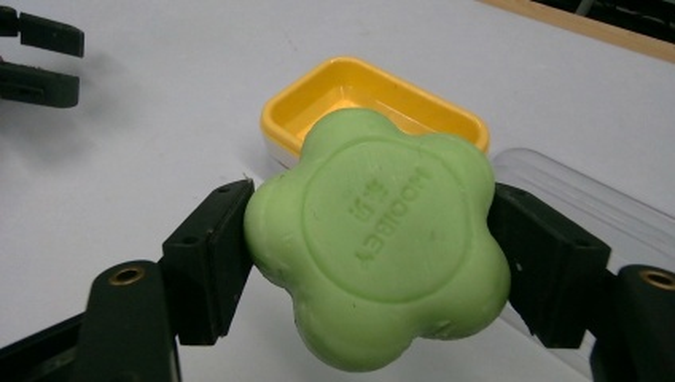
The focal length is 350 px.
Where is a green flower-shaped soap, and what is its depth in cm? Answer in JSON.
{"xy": [379, 245], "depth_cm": 7.0}
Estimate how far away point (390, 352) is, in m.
0.068
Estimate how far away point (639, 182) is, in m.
0.228
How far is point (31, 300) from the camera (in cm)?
19.0
